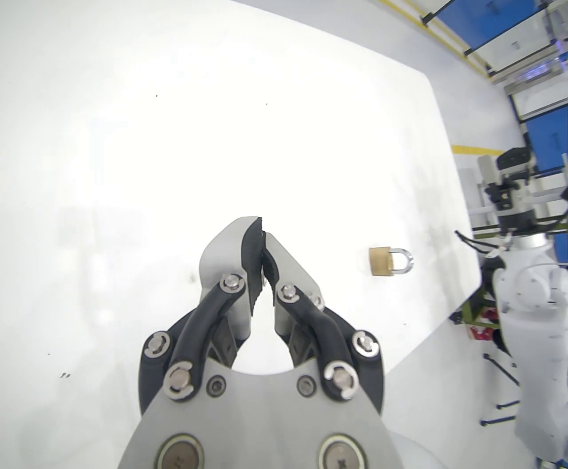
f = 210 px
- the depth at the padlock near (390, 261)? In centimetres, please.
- Around 31.2 centimetres.
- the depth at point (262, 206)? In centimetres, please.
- Around 25.7 centimetres.
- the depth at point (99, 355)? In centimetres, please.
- Around 16.6 centimetres.
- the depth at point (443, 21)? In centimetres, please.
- Around 233.0 centimetres.
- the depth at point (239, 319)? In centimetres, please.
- Around 9.1 centimetres.
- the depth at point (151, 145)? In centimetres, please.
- Around 20.7 centimetres.
